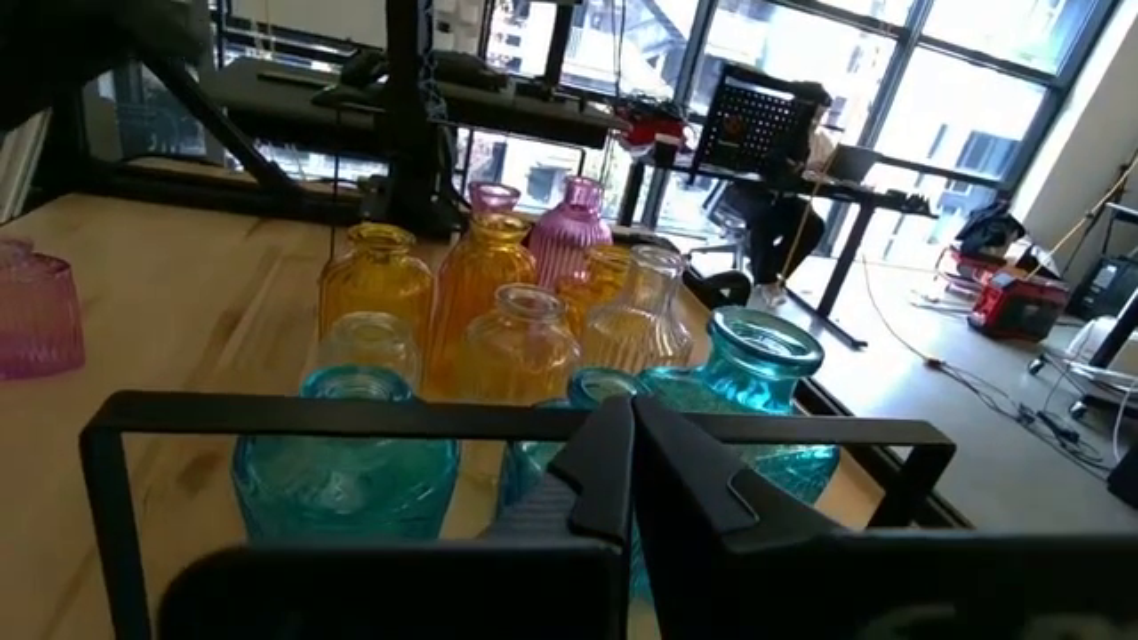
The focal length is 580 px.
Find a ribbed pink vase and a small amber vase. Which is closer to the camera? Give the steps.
Ribbed pink vase: pixel (41, 322), depth ~ 35.1 cm
Small amber vase: pixel (377, 278), depth ~ 31.0 cm
Compare the depths: 31.0 < 35.1
Closer: small amber vase
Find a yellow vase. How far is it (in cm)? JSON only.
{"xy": [601, 258], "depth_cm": 36.4}
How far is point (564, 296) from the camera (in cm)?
37.0
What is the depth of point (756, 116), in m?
2.429
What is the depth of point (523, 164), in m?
3.552
